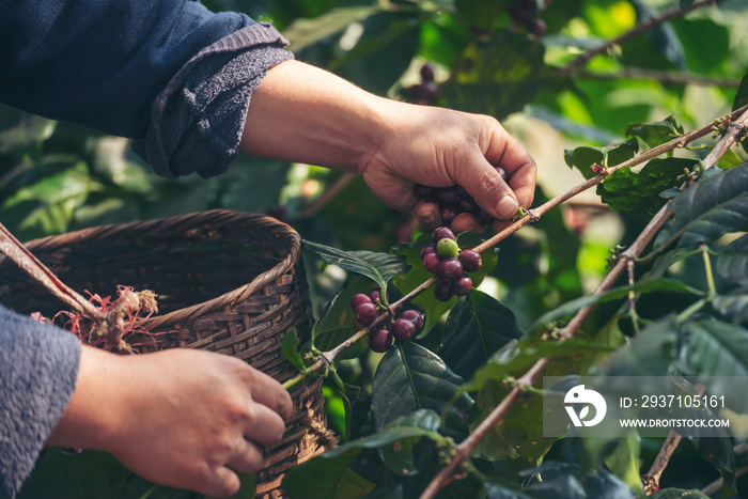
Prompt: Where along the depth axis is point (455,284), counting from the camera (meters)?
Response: Around 0.668 m

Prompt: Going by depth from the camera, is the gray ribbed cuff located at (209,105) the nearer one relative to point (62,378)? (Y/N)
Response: N

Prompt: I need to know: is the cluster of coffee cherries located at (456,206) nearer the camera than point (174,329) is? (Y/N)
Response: N

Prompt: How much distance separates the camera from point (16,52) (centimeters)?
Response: Around 72.3 cm

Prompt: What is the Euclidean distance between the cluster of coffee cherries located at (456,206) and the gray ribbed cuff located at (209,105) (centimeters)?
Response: Around 21.6 cm

